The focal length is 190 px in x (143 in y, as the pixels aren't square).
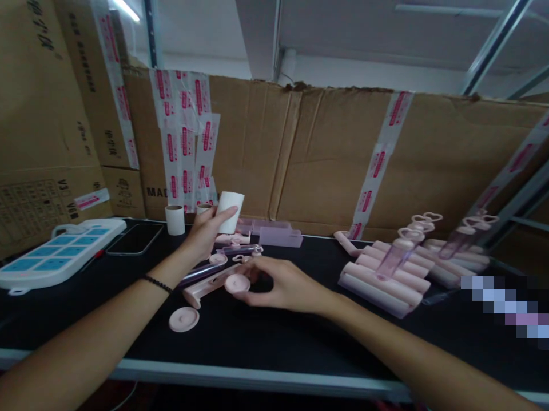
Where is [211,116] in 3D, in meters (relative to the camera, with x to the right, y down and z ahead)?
(-0.147, -0.271, 0.422)

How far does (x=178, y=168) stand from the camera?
477mm

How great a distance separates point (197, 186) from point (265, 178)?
193mm

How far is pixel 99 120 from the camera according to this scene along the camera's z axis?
408 millimetres

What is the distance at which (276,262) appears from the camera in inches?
10.63

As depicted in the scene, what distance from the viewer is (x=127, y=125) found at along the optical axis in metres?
0.410

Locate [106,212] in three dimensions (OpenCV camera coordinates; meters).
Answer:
(-0.513, 0.029, 0.519)

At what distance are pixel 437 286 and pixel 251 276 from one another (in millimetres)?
417

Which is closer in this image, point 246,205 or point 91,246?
point 91,246

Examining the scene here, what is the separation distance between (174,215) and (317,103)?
49.2 cm

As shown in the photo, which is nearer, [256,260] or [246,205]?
[256,260]

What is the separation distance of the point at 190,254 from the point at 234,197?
0.149 metres

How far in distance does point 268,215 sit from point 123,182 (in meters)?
0.428

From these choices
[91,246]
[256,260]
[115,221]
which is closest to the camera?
[256,260]

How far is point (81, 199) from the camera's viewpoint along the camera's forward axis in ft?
1.399

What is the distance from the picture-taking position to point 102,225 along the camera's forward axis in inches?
16.74

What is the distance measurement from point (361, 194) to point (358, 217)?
94mm

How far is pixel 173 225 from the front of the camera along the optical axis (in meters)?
0.474

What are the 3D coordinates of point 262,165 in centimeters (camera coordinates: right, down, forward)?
(-3.4, -13.8, 49.4)

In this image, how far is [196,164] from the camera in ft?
1.551

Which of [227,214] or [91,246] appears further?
[91,246]

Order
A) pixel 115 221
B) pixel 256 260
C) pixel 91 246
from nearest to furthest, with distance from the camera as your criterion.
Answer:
pixel 256 260 < pixel 91 246 < pixel 115 221

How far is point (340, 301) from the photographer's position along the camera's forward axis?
0.254 meters
